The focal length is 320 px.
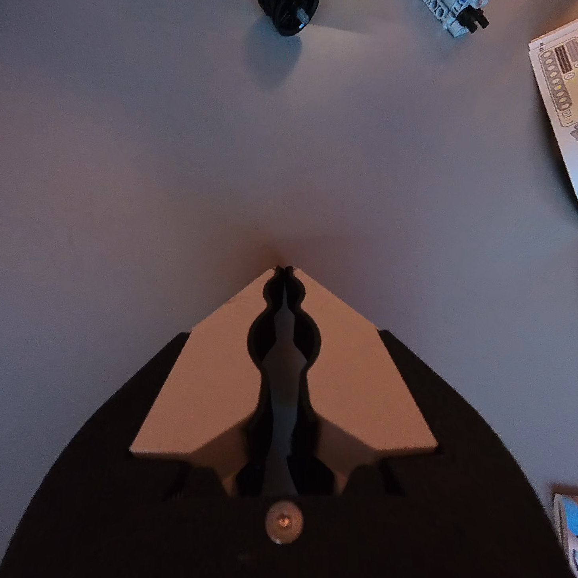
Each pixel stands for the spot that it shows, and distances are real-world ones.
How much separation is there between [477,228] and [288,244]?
0.420ft

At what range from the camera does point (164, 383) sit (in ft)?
0.258

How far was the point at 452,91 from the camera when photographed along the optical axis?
0.235 metres

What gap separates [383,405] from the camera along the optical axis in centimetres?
7.3

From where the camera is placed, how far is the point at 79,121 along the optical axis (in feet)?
0.485

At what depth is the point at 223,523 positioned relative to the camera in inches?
1.92

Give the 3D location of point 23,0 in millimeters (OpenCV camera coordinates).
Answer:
(-125, -136, 157)

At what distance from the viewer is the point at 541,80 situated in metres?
0.266

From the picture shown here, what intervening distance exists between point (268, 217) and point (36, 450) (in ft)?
0.433

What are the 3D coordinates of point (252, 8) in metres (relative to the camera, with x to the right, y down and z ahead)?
(-0.022, -0.168, 0.199)

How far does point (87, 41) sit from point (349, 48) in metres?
0.153

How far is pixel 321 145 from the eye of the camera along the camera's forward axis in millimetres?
186

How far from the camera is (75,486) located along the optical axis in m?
0.057

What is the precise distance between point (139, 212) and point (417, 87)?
203 mm

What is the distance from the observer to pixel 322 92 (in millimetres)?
197

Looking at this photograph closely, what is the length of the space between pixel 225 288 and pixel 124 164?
0.073 m

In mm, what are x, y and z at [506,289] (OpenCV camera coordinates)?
(134, 1, 196)

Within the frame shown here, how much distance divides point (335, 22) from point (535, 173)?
177 millimetres
